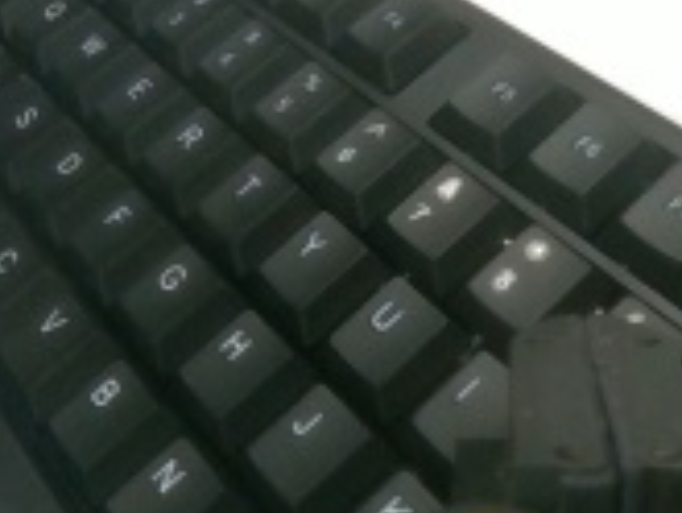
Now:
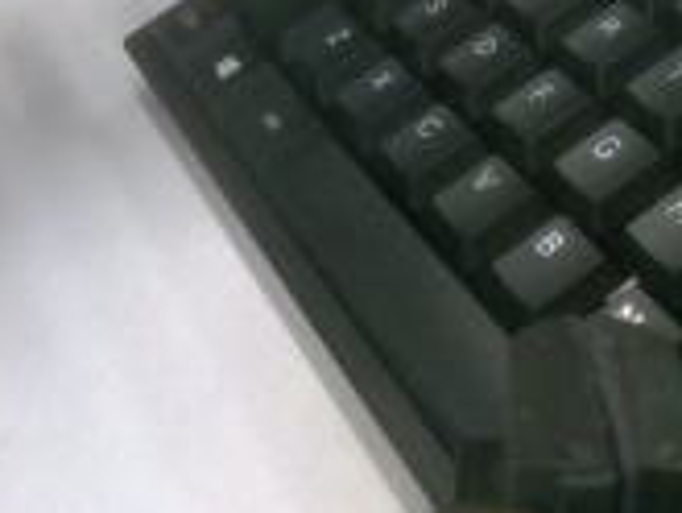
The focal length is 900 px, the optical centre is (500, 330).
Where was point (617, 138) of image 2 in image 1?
[183, 266]
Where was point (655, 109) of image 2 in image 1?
[222, 230]
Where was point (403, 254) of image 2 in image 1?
out of view
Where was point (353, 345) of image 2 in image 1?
out of view
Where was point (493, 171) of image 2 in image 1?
[62, 311]
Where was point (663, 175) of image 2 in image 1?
[226, 305]
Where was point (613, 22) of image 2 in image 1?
[195, 130]
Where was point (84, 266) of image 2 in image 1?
out of view
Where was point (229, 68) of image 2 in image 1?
out of view
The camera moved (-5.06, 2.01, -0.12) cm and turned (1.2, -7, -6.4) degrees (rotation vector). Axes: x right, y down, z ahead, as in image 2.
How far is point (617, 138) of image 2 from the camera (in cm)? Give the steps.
In image 1: (183, 266)
Lens distortion: small
Without the rotation = (183, 266) rotated by (-1.2, 7, 6.4) degrees = (310, 259)
Parallax in x = 310 - 617 = -307 px
Pixels from centre = 310 - 500 = -190 px
Depth = (focal length * move right - pixels from centre * move ahead) / parallax = (900 * (-5.06) - (-190) * (-0.12)) / (-307) = (-4554 - 22.8) / (-307) = -4576.8 / (-307) = 14.9 cm
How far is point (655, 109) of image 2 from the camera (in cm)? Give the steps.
In image 1: (222, 230)
Lens distortion: small
Without the rotation = (222, 230) rotated by (-1.2, 7, 6.4) degrees = (350, 228)
Parallax in x = 350 - 655 = -305 px
Pixels from centre = 350 - 500 = -150 px
Depth = (focal length * move right - pixels from centre * move ahead) / parallax = (900 * (-5.06) - (-150) * (-0.12)) / (-305) = (-4554 - 18) / (-305) = -4572 / (-305) = 15.0 cm
